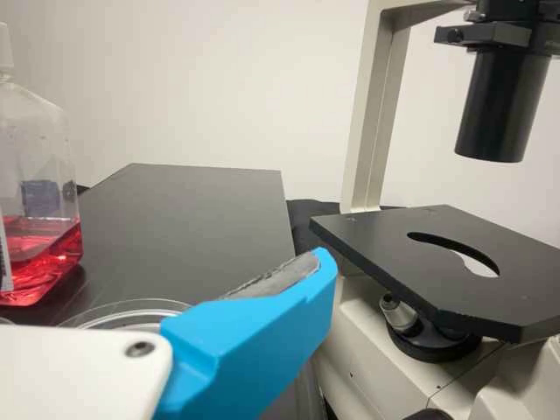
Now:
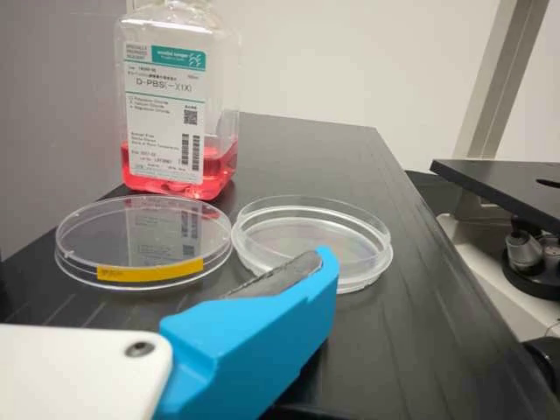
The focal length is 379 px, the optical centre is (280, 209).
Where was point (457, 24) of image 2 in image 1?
[357, 63]
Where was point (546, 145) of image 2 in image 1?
[451, 170]
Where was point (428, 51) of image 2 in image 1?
[334, 88]
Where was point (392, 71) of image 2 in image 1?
[303, 108]
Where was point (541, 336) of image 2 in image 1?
[422, 408]
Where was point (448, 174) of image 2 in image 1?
[324, 235]
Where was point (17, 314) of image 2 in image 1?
out of view
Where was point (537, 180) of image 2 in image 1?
[408, 234]
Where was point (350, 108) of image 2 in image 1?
[266, 145]
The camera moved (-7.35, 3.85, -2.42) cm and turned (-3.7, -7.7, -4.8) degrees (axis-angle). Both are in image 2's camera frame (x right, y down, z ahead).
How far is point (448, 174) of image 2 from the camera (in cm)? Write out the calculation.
Match in image 1: (324, 235)
Lens distortion: small
Corrected for the turn = (324, 235) rotated by (3.7, 7.7, 4.8) degrees = (375, 217)
Shift in x = 375 - 448 = -73 px
Pixels from centre = 375 - 280 = 95 px
Depth = (focal length × move right - pixels from centre × move ahead) / shift = (379 × (-7.35) - 95 × (-2.42)) / (-73) = (-2785.65 - (-229.9)) / (-73) = -2555.75 / (-73) = 35.0 cm
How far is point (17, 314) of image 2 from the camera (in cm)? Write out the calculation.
Match in image 1: out of view, so can't triangulate
Estimated depth ≈ 15.8 cm
